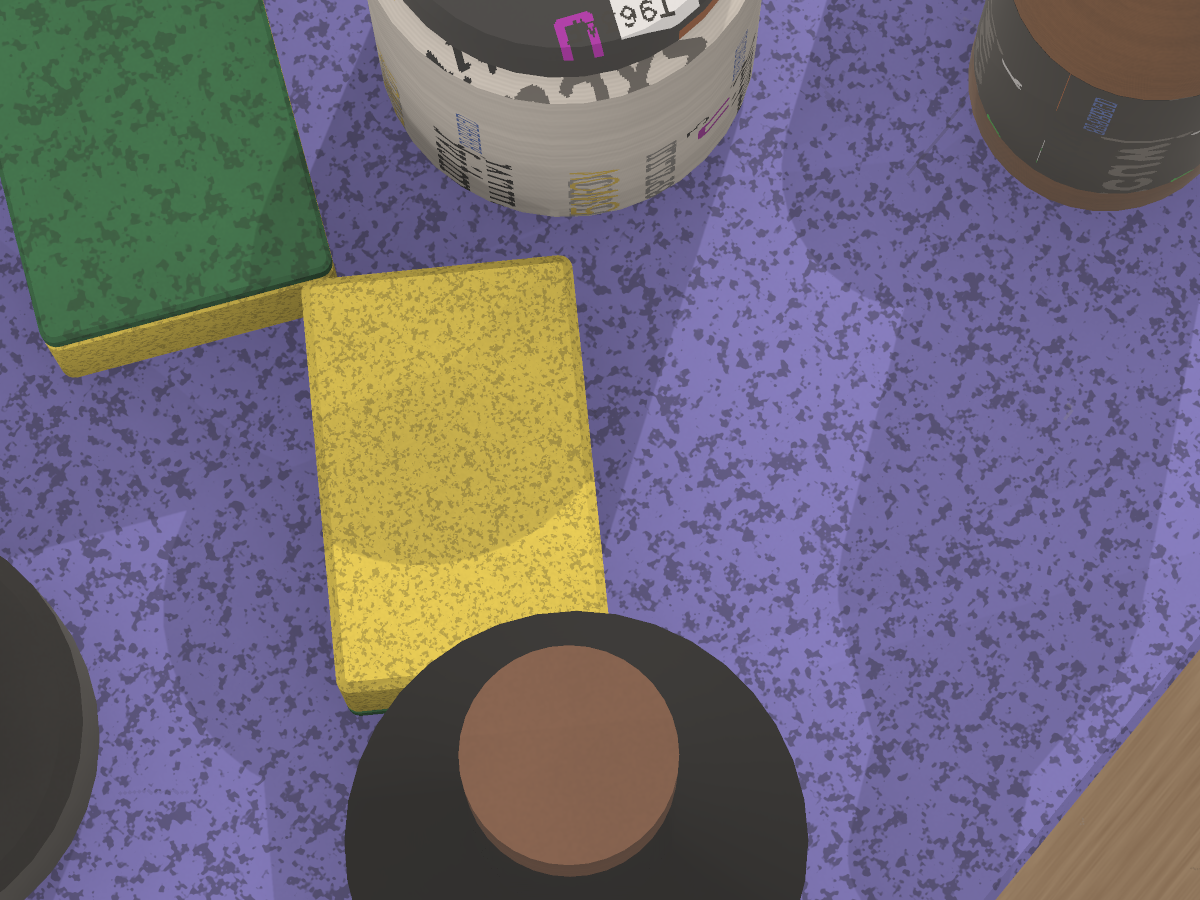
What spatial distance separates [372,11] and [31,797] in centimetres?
17.3

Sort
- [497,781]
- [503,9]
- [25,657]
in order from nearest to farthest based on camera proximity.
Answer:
[497,781], [503,9], [25,657]

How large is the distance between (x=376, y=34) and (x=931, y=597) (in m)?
0.17

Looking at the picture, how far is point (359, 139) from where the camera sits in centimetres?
87.7

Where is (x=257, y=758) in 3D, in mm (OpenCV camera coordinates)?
(-72, 65, 851)

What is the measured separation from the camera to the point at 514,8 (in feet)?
2.51

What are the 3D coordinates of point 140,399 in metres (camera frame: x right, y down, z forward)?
(-0.099, -0.011, 0.866)

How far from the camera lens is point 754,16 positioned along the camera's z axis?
0.82 metres

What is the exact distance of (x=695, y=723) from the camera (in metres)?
0.63

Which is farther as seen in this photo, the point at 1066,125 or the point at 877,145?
the point at 877,145

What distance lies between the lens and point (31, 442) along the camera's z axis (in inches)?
34.03

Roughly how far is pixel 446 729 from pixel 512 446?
196 mm

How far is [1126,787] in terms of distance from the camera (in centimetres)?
157.7

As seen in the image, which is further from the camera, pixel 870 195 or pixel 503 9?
pixel 870 195

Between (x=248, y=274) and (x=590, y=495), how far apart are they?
0.09 metres

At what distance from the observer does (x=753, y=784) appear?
643 mm

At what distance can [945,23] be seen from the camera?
88.2 cm

